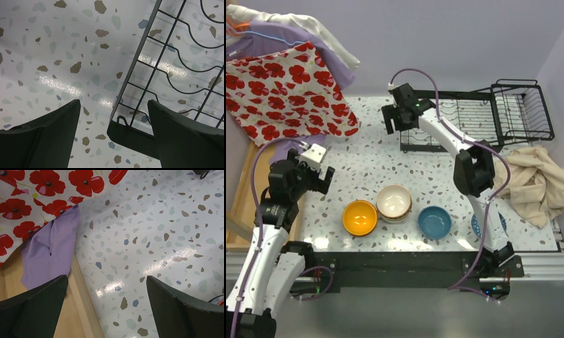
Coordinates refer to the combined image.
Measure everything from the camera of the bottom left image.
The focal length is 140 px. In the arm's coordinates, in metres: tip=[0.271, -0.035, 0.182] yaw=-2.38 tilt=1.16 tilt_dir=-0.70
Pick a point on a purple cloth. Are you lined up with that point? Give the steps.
Purple cloth: pixel (52, 250)
Going straight down, the gripper lands at: (128, 288)
Gap right in the image ≈ -0.158 m
Gap up in the image ≈ 0.080 m
Image right, in the arm's axes = (cos(yaw), sin(yaw)) = (cos(-2.38), sin(-2.38)) = (-0.724, -0.690)
Image up, in the arm's axes = (-sin(yaw), cos(yaw)) = (0.690, -0.724)
Move = gap right × image right + gap up × image up = -0.158 × (-0.724, -0.690) + 0.080 × (0.690, -0.724) = (0.170, 0.051) m
Target = tip + move = (0.271, -0.035) + (0.170, 0.051) = (0.441, 0.016) m
Length of the move = √(0.170² + 0.051²) = 0.177 m
Lined up (within 0.02 m)? 0.177 ≥ 0.02, so no
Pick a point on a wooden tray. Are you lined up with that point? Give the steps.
Wooden tray: pixel (80, 309)
Going straight down, the gripper lands at: (128, 288)
Gap right in the image ≈ -0.090 m
Gap up in the image ≈ -0.043 m
Image right, in the arm's axes = (cos(yaw), sin(yaw)) = (cos(-2.38), sin(-2.38)) = (-0.724, -0.690)
Image up, in the arm's axes = (-sin(yaw), cos(yaw)) = (0.690, -0.724)
Move = gap right × image right + gap up × image up = -0.090 × (-0.724, -0.690) + (-0.043) × (0.690, -0.724) = (0.035, 0.093) m
Target = tip + move = (0.271, -0.035) + (0.035, 0.093) = (0.306, 0.058) m
Length of the move = √(0.035² + 0.093²) = 0.099 m
Lined up (within 0.02 m)? 0.099 ≥ 0.02, so no
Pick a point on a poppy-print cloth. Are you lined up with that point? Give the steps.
Poppy-print cloth: pixel (42, 191)
Going straight down, the gripper lands at: (128, 288)
Gap right in the image ≈ -0.151 m
Gap up in the image ≈ 0.184 m
Image right, in the arm's axes = (cos(yaw), sin(yaw)) = (cos(-2.38), sin(-2.38)) = (-0.724, -0.690)
Image up, in the arm's axes = (-sin(yaw), cos(yaw)) = (0.690, -0.724)
Move = gap right × image right + gap up × image up = -0.151 × (-0.724, -0.690) + 0.184 × (0.690, -0.724) = (0.236, -0.029) m
Target = tip + move = (0.271, -0.035) + (0.236, -0.029) = (0.507, -0.064) m
Length of the move = √(0.236² + (-0.029)²) = 0.238 m
Lined up (within 0.02 m)? 0.238 ≥ 0.02, so no
